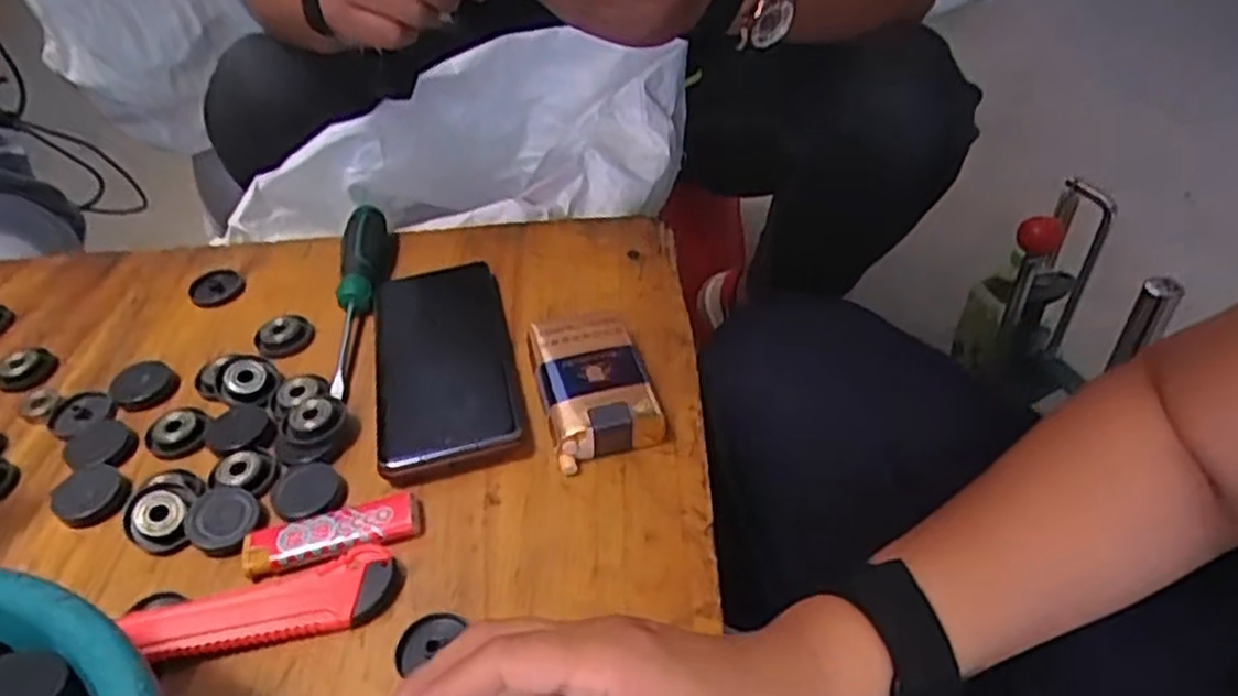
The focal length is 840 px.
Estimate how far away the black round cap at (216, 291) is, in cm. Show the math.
Edges: (190, 301), (242, 276)
True size parallel to the image plane ~ 3.8 cm
Size in the image = sqrt((242 - 190)**2 + (301 - 276)**2) = 58 px
Distance = focal length * true size / size in the image = 840 * 3.8 / 58 = 55.0 cm
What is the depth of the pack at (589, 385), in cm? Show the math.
Edges: (580, 316), (618, 454)
True size parallel to the image plane ~ 7.5 cm
Size in the image = sqrt((618 - 580)**2 + (454 - 316)**2) = 143 px
Distance = focal length * true size / size in the image = 840 * 7.5 / 143 = 44.1 cm
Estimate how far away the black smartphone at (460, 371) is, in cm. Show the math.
Edges: (450, 267), (450, 466)
True size parallel to the image plane ~ 11.3 cm
Size in the image = 466 - 267 = 199 px
Distance = focal length * true size / size in the image = 840 * 11.3 / 199 = 47.7 cm
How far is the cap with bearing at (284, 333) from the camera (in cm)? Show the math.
Edges: (254, 335), (315, 335)
True size parallel to the image plane ~ 3.6 cm
Size in the image = 315 - 254 = 61 px
Distance = focal length * true size / size in the image = 840 * 3.6 / 61 = 49.6 cm
